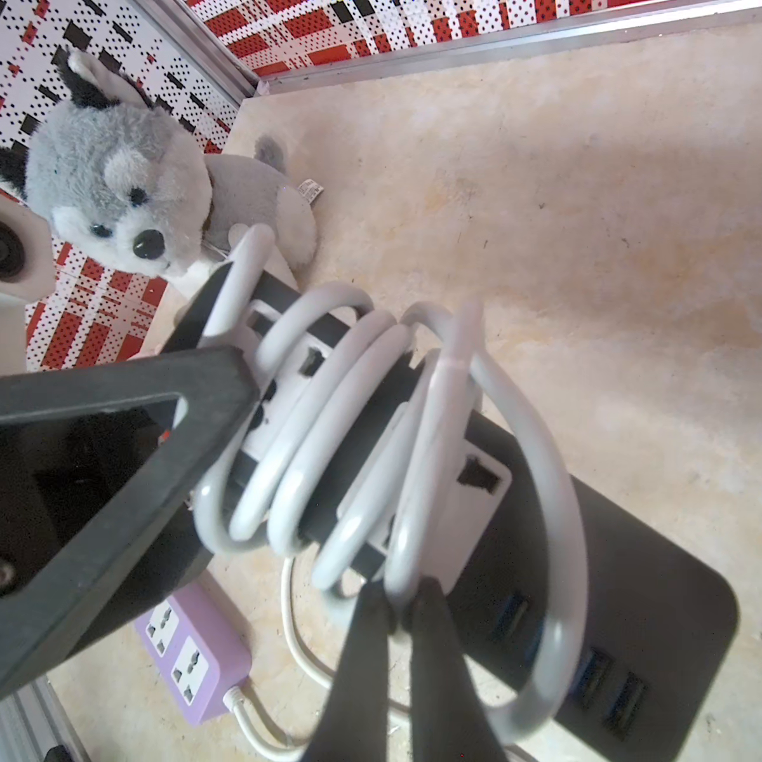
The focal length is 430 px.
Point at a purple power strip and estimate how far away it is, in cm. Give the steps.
Pixel: (191, 639)
Edge pixels: (161, 676), (235, 631)
Apparent size = sqrt((235 - 161)**2 + (676 - 631)**2) = 87 px
True size ~ 6.8 cm
Distance = focal length * true size / apparent size = 430 * 6.8 / 87 = 33.6 cm
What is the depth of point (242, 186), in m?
0.370
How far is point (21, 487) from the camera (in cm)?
10.1
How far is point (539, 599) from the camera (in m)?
0.106
